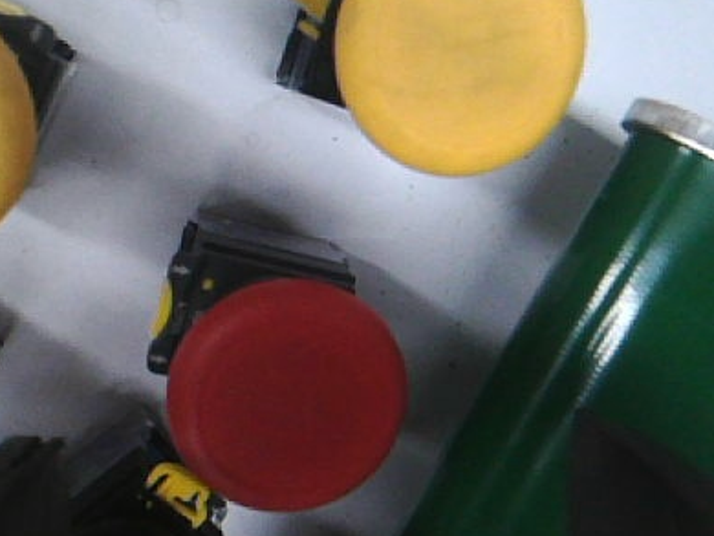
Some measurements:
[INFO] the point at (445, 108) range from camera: 135 mm
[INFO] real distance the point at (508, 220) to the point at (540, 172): 14 mm
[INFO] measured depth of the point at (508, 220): 222 mm
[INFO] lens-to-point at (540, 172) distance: 221 mm
